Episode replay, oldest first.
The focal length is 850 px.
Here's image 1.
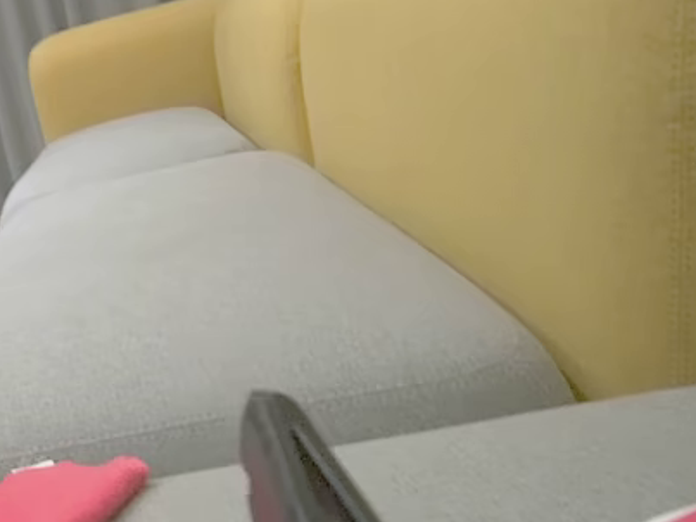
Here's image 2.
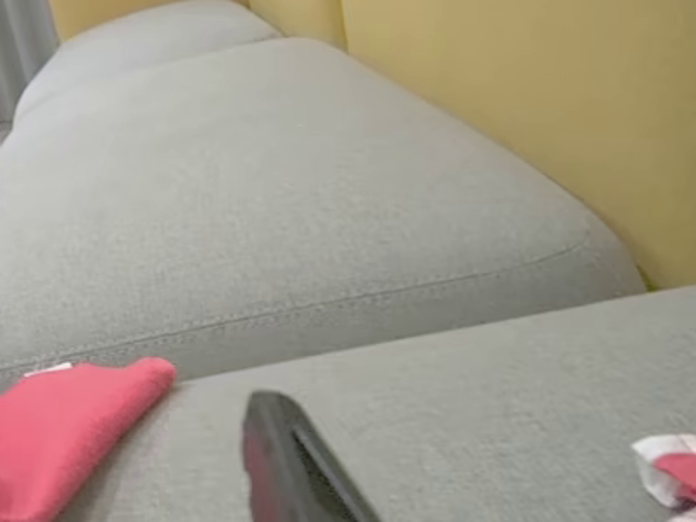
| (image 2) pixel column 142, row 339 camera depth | 0.537 m |
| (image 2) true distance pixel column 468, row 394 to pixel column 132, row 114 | 0.781 m |
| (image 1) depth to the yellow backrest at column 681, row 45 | 0.571 m |
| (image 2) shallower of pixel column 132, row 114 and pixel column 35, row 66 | pixel column 132, row 114 |
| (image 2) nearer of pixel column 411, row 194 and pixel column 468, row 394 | pixel column 468, row 394 |
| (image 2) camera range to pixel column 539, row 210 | 0.630 m |
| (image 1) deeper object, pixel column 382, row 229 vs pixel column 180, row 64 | pixel column 180, row 64 |
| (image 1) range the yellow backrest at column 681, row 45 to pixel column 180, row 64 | 2.304 m |
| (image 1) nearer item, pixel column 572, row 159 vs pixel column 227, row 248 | pixel column 572, row 159 |
